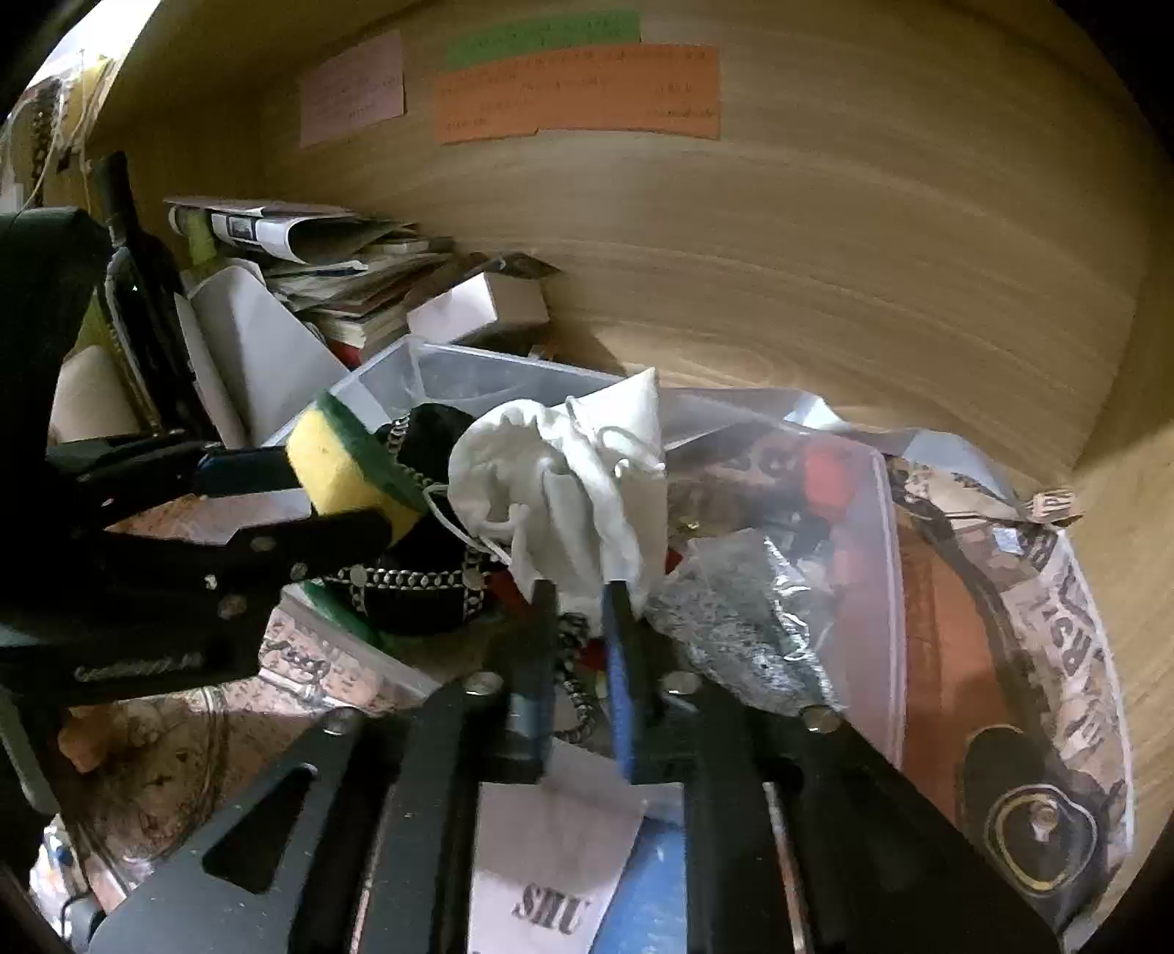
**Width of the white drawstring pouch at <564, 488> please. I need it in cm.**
7.1 centimetres

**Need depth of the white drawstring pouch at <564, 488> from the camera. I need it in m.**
0.147 metres

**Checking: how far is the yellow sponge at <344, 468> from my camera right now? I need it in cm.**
13.6 centimetres

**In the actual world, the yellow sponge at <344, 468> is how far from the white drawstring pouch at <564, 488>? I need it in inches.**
2.9 inches

